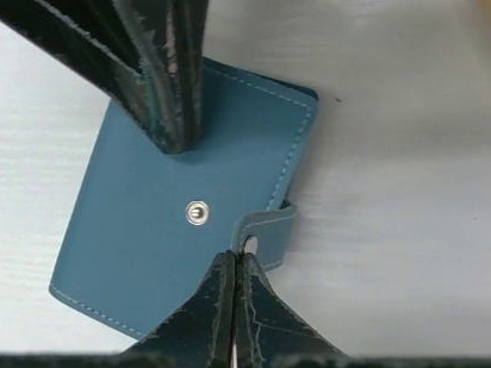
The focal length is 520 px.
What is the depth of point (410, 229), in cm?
19.2
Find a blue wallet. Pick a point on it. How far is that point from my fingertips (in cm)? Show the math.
Where the fingertips would meet: pixel (235, 262), depth: about 15.0 cm
Blue wallet: pixel (171, 209), depth: about 18.4 cm
Forward = object depth - fingertip depth = 18.4 - 15.0 = 3.4 cm
Right of the fingertips: about -2.3 cm
Down from the fingertips: about -1.5 cm
Total distance = sqrt(forward^2 + right^2 + down^2) = sqrt(3.4^2 + (-2.3)^2 + (-1.5)^2) = 4.4 cm
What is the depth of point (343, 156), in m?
0.195
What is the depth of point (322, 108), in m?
0.195
